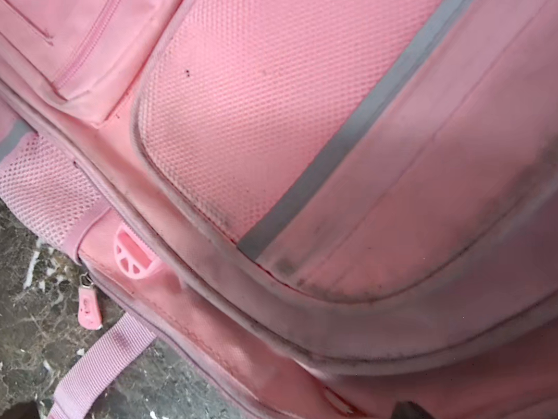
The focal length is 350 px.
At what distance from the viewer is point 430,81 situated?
4.97 inches

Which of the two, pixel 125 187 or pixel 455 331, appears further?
pixel 125 187

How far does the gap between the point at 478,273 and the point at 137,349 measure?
16.1 cm

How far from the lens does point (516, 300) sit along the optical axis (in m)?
0.122

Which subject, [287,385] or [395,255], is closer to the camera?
[395,255]

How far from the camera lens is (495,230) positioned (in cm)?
11.5

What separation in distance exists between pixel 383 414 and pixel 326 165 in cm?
8.5

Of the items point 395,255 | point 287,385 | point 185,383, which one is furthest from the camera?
point 185,383

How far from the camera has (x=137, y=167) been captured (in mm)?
164

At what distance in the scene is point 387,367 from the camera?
0.431 feet

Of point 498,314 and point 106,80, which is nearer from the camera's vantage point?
point 498,314

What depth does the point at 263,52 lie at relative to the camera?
5.74 inches

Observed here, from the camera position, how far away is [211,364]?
5.65 inches

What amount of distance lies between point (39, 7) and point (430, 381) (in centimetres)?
25.8

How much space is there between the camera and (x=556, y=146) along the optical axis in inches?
4.49

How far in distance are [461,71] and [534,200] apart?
1.64 inches

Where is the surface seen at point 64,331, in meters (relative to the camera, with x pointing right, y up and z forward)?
(-0.138, -0.074, 0.201)

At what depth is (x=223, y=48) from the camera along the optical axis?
0.489ft

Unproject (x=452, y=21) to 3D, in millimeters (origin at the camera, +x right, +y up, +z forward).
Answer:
(54, 57, 129)

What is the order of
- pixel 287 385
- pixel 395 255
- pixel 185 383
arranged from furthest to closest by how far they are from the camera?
pixel 185 383, pixel 287 385, pixel 395 255

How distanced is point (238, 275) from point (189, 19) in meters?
0.108

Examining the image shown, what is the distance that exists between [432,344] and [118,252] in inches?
5.70

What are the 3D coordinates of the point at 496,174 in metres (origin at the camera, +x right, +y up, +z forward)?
(0.061, 0.009, 0.117)
